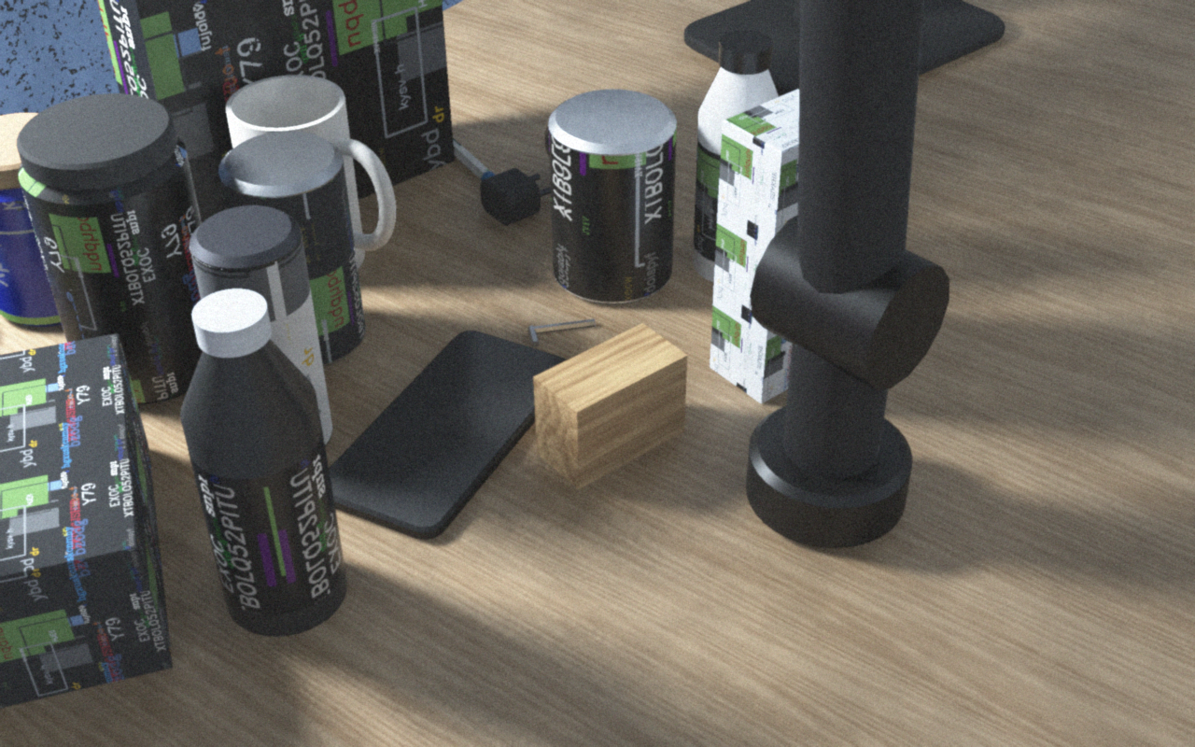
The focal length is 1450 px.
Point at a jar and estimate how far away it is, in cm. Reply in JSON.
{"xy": [118, 231], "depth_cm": 73.1}
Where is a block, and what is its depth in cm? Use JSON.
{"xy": [610, 404], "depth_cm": 73.1}
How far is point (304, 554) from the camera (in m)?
0.648
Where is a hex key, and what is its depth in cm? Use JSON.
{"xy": [556, 328], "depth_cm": 85.4}
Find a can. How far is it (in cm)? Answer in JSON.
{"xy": [612, 195], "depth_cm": 82.4}
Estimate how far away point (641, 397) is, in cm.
74.5
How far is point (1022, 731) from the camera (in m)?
0.627
